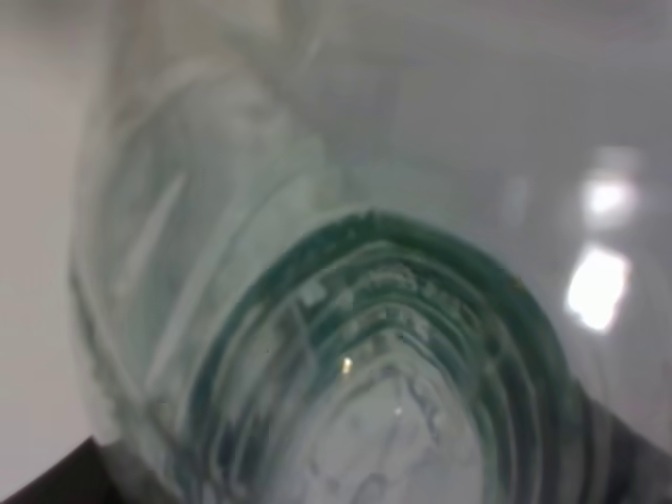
Judge whether pixel x=23, y=397 lies more than 10 cm away from the camera. Yes or no?
yes

How far is pixel x=63, y=86 from me, looking through this camera? Round it.
approximately 19 cm

Depth to pixel x=78, y=223, please. Round it.
approximately 20 cm

Pixel x=42, y=371 — depth? Round it.
approximately 20 cm

What is the distance between pixel x=63, y=86 and pixel x=23, y=397, measured point to point? Round it.
approximately 9 cm

